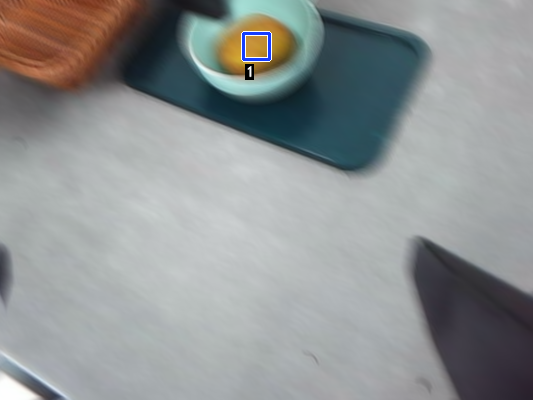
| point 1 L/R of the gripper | right |
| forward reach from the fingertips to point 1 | 37.5cm |
